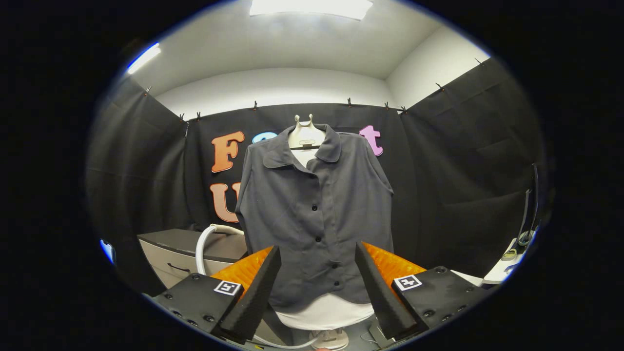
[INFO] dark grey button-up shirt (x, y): (317, 214)
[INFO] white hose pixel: (200, 250)
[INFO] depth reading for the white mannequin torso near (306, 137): 20.1 inches
